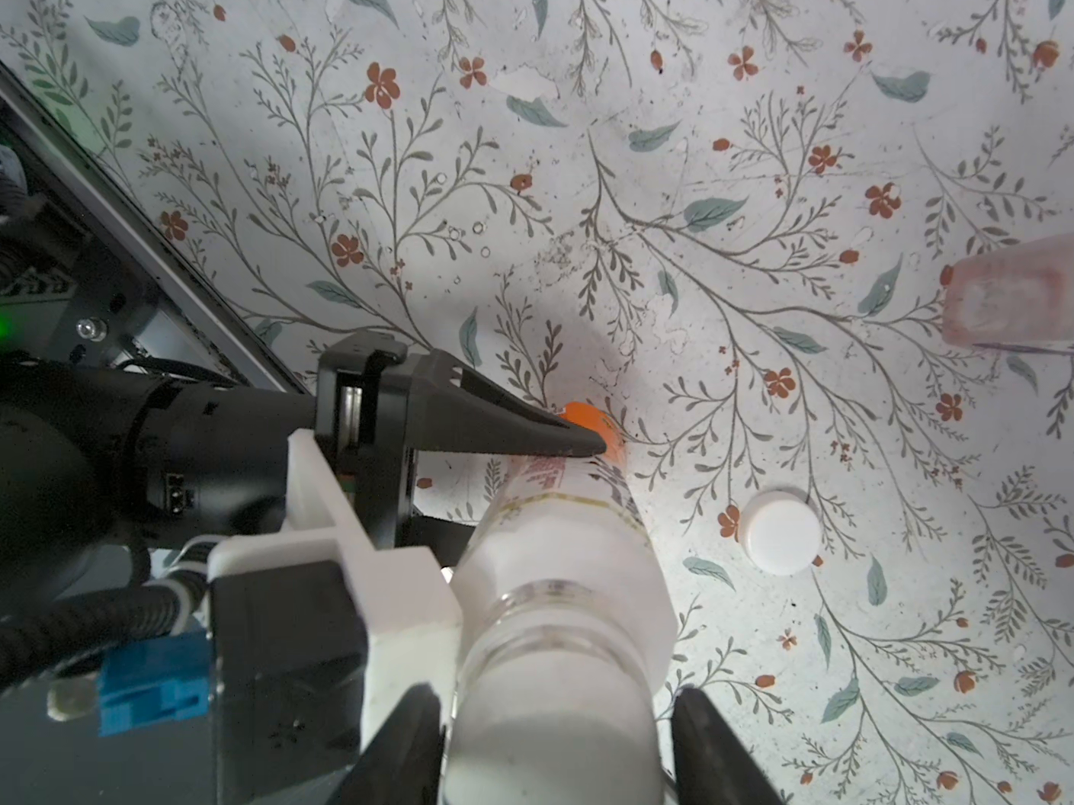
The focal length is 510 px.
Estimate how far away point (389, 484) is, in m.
0.17
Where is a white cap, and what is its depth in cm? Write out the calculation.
Position in the image: (777, 522)
Edge pixels: (749, 502), (810, 564)
Size in the image = sqrt((810 - 749)^2 + (564 - 502)^2) = 87 px
True size ≈ 4.3 cm
Distance from the camera = focal length * true size / size in the image = 510 * 4.3 / 87 = 25.2 cm
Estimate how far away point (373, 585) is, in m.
0.11
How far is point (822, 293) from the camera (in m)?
0.26
